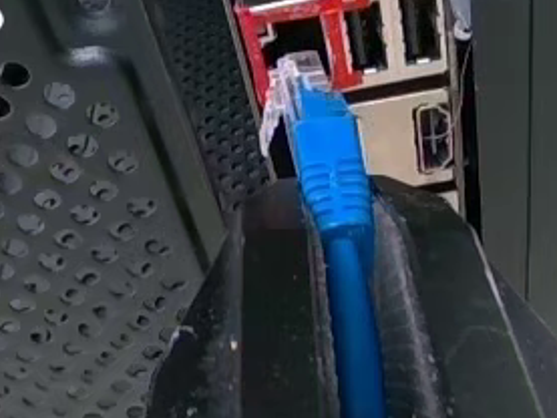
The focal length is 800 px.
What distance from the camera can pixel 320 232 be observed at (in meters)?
0.084

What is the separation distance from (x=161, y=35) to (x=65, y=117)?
0.077ft

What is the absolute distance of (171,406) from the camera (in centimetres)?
6.5

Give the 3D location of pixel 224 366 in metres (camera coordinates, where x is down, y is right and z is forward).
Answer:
(0.013, -0.004, 0.065)

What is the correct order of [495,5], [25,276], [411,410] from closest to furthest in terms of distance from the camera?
1. [411,410]
2. [495,5]
3. [25,276]

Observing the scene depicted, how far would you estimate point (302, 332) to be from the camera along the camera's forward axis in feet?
0.220

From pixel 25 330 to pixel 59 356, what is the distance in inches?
0.43

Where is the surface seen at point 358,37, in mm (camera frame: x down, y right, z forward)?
(-28, 13, 129)

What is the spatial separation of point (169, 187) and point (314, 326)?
0.081 m

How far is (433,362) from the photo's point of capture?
6.5 cm

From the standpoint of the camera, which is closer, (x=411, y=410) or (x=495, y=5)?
(x=411, y=410)

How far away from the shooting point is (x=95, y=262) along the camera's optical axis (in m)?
0.156

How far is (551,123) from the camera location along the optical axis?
139 millimetres

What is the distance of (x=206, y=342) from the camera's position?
68mm

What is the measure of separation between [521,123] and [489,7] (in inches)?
0.97

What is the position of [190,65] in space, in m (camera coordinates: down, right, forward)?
(-0.023, -0.014, 0.128)

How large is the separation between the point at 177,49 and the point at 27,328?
7.5 cm

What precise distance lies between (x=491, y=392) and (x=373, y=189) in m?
0.031

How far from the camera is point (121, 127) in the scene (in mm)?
134

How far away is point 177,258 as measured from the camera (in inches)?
6.17

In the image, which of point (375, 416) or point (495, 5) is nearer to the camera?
point (375, 416)

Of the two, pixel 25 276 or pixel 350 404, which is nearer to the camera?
pixel 350 404

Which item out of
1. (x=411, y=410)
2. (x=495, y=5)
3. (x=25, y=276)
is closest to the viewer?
(x=411, y=410)
